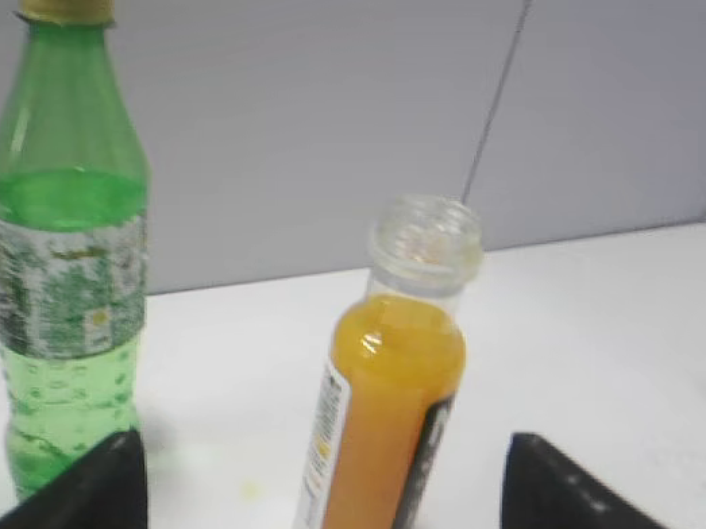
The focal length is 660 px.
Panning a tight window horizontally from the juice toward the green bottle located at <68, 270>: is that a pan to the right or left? left
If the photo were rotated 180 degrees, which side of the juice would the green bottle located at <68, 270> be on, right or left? right
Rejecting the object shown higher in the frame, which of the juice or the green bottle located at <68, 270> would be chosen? the juice
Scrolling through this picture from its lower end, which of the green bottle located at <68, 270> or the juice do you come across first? the juice
